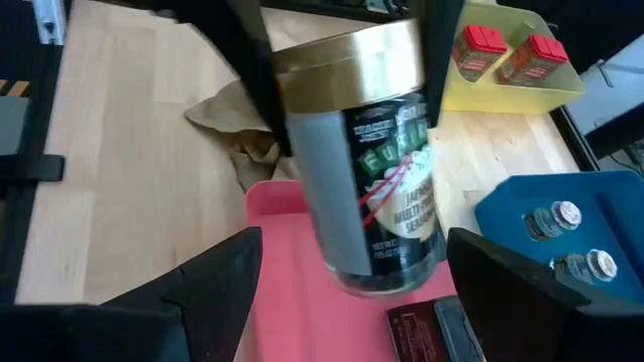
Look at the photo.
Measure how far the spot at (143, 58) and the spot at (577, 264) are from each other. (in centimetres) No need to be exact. Approximately 57 centimetres.
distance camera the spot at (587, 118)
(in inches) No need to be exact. Approximately 81 inches.
